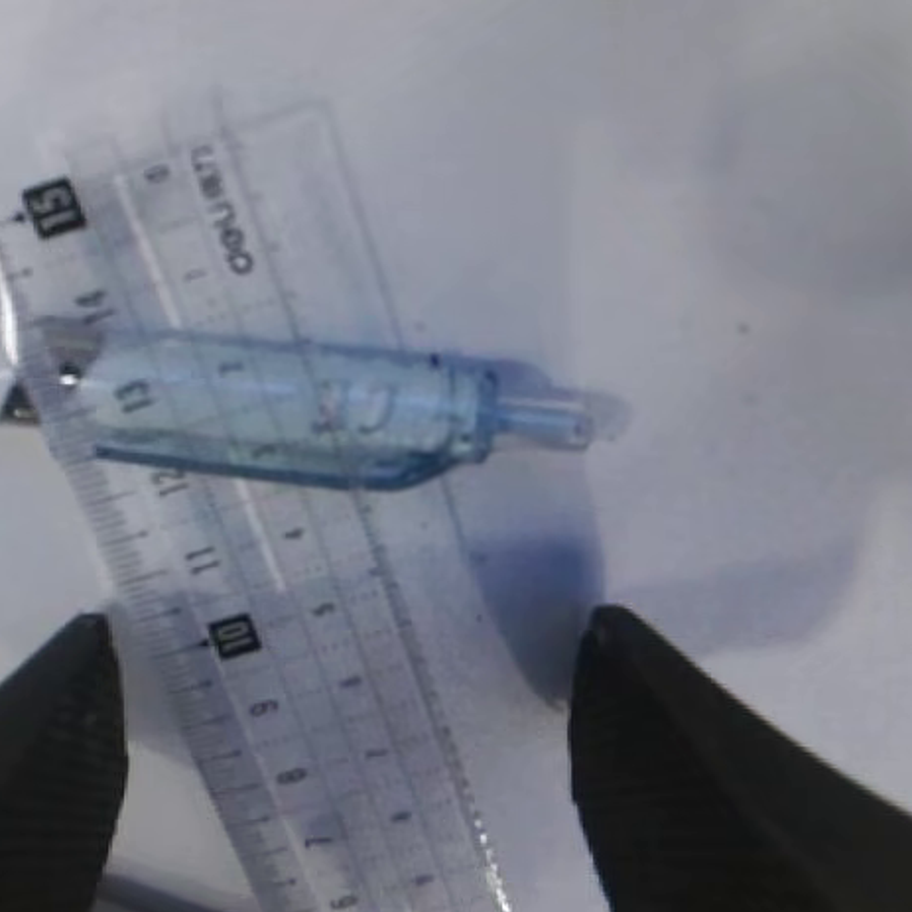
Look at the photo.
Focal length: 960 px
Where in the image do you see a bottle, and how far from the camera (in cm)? No bottle in this image
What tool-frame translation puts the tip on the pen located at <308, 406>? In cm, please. Left: 0.4cm, up: 3.3cm and back: 0.4cm
